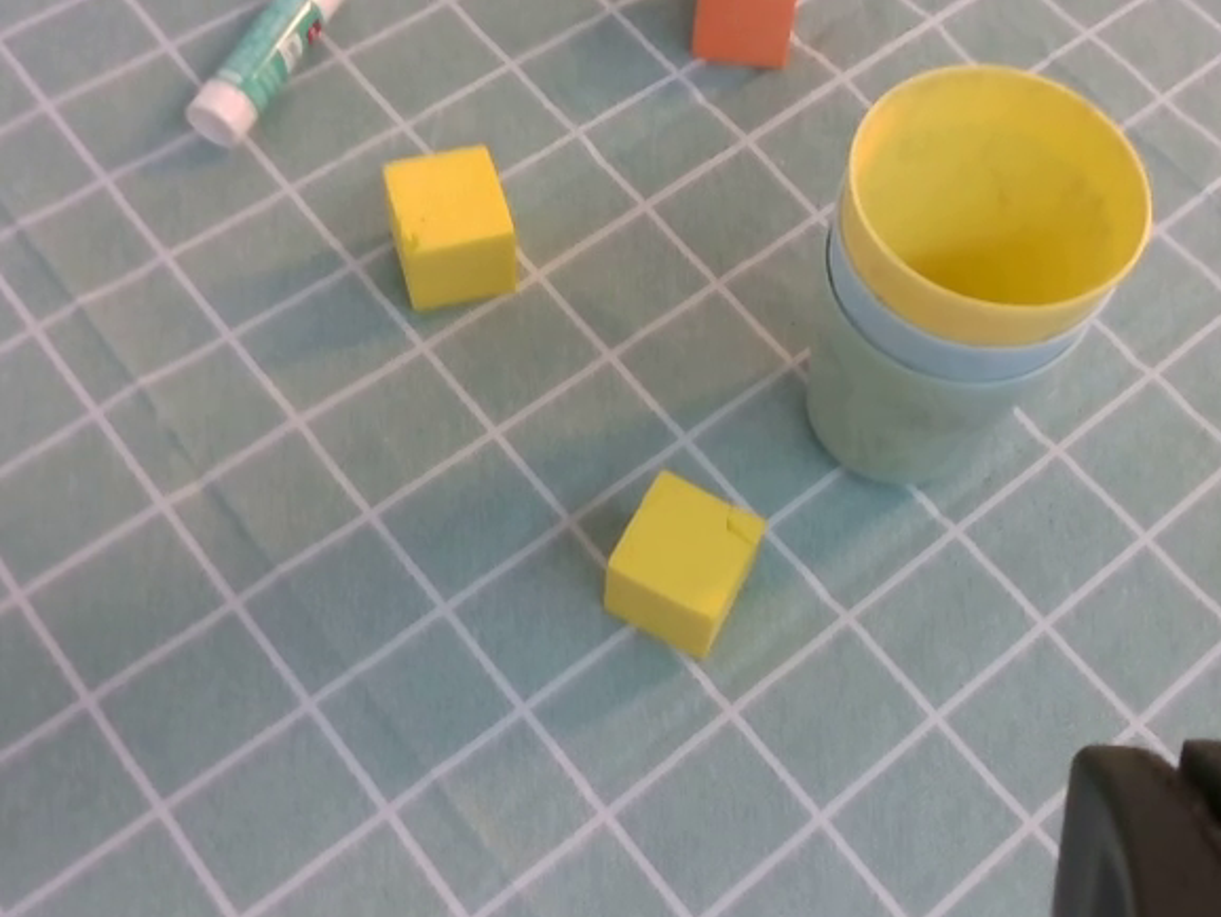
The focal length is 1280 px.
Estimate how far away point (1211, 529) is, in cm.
42.4
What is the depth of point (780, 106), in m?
0.483
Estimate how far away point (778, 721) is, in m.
0.387
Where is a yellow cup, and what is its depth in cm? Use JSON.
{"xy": [993, 199], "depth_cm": 36.6}
